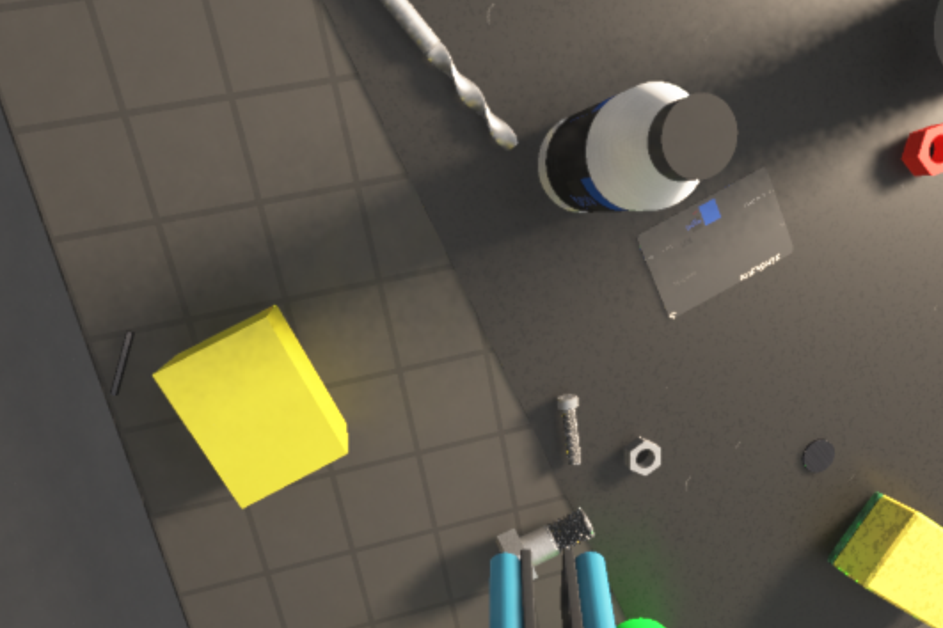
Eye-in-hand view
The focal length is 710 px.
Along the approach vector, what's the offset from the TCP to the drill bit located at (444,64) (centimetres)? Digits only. 30.5
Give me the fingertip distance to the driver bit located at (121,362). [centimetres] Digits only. 31.7
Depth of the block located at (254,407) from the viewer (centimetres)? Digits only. 33.5
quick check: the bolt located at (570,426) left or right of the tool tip right
